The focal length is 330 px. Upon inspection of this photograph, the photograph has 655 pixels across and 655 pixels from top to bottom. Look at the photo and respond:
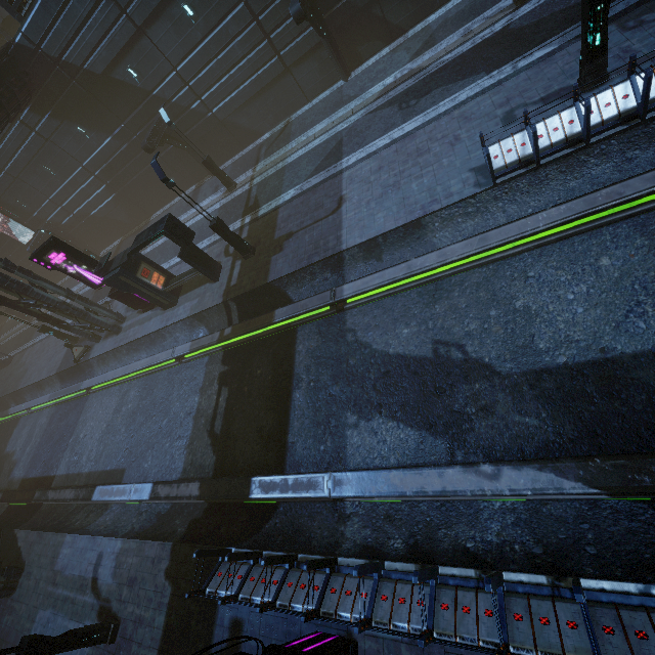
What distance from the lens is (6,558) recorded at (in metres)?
16.5

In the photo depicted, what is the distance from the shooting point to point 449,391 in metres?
9.31

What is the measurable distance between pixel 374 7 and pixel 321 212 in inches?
501

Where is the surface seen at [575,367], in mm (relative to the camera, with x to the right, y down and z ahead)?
(6006, 978, 7926)

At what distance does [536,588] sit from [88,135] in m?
33.9

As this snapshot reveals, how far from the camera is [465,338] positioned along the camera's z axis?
977 centimetres

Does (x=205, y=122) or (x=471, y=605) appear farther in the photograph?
(x=205, y=122)

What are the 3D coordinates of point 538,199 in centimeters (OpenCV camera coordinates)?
(653, -397, 1012)

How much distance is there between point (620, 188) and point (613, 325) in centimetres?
371

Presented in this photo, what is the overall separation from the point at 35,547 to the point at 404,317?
2013 centimetres

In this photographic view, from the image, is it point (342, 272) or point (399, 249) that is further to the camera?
point (342, 272)

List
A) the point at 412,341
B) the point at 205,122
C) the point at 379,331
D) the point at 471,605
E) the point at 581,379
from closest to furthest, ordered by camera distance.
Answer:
the point at 471,605 < the point at 581,379 < the point at 412,341 < the point at 379,331 < the point at 205,122

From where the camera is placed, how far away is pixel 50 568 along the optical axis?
1407 centimetres

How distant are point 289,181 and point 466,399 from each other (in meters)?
14.9

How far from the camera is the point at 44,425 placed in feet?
80.4

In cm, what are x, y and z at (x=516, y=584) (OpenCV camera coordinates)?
(338, 461, 587)

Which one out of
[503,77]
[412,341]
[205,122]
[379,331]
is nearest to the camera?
[412,341]

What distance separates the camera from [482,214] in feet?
35.6

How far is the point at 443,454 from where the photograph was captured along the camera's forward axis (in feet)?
28.4

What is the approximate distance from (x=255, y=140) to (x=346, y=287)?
1799cm

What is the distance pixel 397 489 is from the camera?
26.9 ft

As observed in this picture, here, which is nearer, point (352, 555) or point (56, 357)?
point (352, 555)

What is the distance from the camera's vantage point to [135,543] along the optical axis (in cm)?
1191
